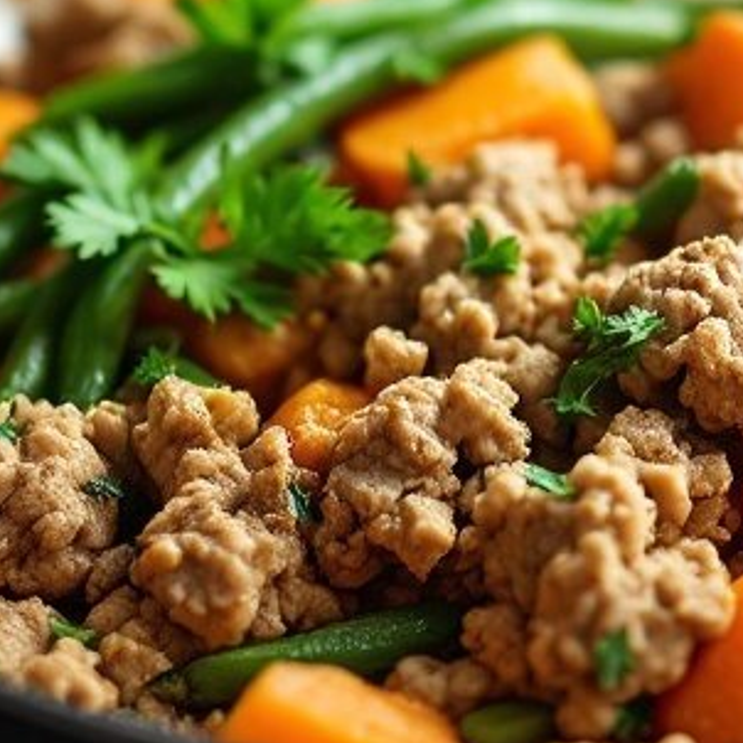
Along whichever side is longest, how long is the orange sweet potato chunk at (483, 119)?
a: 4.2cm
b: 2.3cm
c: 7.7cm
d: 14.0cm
a
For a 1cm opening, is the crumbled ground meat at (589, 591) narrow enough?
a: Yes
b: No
b
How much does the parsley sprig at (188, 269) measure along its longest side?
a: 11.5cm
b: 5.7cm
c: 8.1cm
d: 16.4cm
b
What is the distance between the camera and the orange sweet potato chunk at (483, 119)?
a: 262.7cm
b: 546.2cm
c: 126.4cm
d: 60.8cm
d
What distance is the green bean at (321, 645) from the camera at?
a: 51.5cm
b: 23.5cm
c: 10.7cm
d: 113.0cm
a
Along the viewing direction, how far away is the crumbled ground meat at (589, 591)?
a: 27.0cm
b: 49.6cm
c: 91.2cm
b
